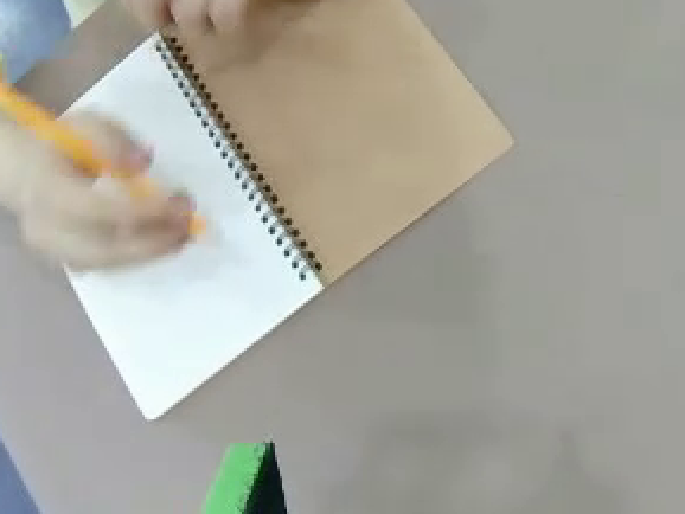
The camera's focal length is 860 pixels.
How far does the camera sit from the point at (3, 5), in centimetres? 169.6 centimetres
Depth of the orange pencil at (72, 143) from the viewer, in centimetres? 47.4 centimetres
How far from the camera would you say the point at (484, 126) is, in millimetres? 482 millimetres
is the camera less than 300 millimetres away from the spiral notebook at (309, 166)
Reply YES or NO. NO
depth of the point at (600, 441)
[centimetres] 44.5 centimetres
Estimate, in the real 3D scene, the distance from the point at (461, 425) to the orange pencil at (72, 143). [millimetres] 270 millimetres
